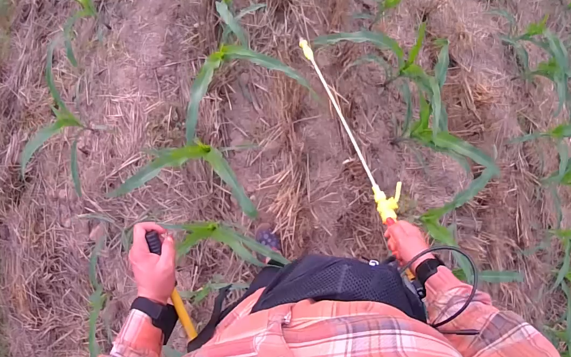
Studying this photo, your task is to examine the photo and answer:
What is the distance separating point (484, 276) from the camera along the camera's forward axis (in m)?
0.92

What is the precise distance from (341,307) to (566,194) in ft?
5.74

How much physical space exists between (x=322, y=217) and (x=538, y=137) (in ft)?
3.73

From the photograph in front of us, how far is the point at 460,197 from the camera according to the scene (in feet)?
3.25

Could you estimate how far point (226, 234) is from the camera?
1.04 meters

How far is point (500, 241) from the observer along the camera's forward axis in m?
1.24

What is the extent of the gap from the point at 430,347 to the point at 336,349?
83mm

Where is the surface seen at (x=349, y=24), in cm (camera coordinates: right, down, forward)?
(27.4, -66.4, 130.5)

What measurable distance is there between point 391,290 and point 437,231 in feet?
2.36

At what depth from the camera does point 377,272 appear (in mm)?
386

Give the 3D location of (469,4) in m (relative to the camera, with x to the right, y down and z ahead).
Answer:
(0.963, -0.884, 1.356)

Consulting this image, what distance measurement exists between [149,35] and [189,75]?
0.25 m

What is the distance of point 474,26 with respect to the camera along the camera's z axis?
1310 millimetres

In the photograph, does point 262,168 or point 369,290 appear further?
point 262,168

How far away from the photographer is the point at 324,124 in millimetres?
1301

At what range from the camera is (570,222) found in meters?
1.34

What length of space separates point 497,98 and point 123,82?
1524mm

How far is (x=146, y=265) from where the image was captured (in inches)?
16.48

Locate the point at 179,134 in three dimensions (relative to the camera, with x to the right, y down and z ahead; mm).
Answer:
(-380, -149, 1136)
